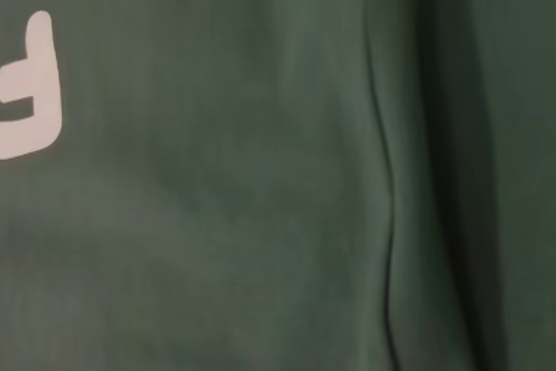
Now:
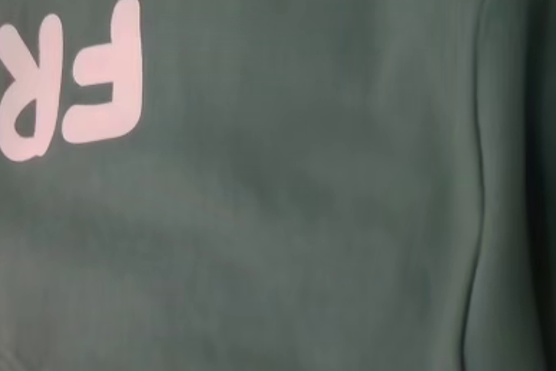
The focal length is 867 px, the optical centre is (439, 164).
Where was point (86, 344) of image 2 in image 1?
[34, 354]
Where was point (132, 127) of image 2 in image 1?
[55, 138]
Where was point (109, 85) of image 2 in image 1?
[30, 99]
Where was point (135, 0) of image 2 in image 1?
[47, 15]
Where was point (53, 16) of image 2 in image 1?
out of view
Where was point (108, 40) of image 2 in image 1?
[24, 56]
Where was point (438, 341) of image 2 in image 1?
[364, 315]
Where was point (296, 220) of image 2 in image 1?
[221, 214]
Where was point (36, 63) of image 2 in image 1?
out of view
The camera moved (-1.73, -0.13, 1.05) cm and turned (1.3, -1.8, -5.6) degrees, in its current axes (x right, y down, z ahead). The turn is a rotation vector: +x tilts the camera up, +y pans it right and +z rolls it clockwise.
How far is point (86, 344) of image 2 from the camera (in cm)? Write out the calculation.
Same point in image 1: (34, 354)
Lens distortion: too large to triangulate
Depth by eye ≈ 28.9 cm
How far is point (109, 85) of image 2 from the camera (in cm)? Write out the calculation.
Same point in image 1: (30, 99)
Lens distortion: small
Corrected for the turn = (30, 99) rotated by (-1.3, 1.8, 5.6) degrees = (71, 82)
Shift in x = 71 − 109 = -38 px
Pixels from centre = 71 − 439 = -368 px
Depth = (focal length × move right − pixels from centre × move ahead) ÷ shift = (867 × (-1.73) − (-368) × 1.05) ÷ (-38) = (-1499.91 − (-386.4)) ÷ (-38) = -1113.51 ÷ (-38) = 29.3 cm
